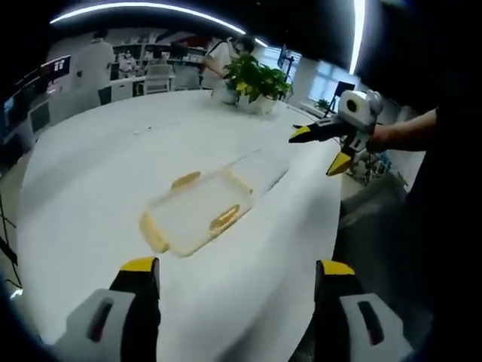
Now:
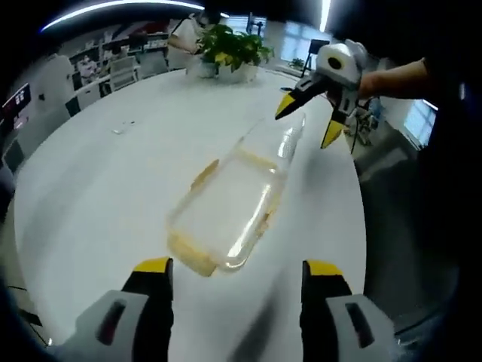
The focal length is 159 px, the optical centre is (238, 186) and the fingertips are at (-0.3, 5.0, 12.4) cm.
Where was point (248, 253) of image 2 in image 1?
[198, 248]
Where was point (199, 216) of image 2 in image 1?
[172, 211]
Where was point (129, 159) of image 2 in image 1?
[138, 156]
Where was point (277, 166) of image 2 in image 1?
[253, 191]
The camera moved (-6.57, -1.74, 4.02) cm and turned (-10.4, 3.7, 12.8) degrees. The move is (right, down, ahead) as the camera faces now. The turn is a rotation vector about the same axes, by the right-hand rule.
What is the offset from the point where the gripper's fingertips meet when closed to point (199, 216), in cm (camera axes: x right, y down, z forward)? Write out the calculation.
Match in image 1: (172, 211)
Lens distortion: too large to triangulate
Estimated depth ≈ 19.9 cm
Right of the camera = (x - centre x) * depth / focal length = (199 - 238) * 19.9 / 159 = -4.9 cm
Down from the camera = (y - centre y) * depth / focal length = (216 - 186) * 19.9 / 159 = 3.8 cm
From the fingertips = (right, down, depth) - fingertips = (-4.9, 3.8, 19.9) - (-0.3, 5.0, 12.4) = (-4.6, -1.2, 7.5) cm
Is that point where the fingertips would close? no
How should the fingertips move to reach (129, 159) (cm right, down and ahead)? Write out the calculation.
Match in image 1: (138, 156)
Lens distortion: too large to triangulate
Estimated depth ≈ 25.0 cm
Right of the camera ≈ -21.1 cm
Down from the camera ≈ -5.3 cm
From the fingertips = (right, down, depth) - fingertips = (-21.1, -5.3, 25.0) - (-0.3, 5.0, 12.4) = (-20.8, -10.3, 12.6) cm
Is that point where the fingertips would close? no
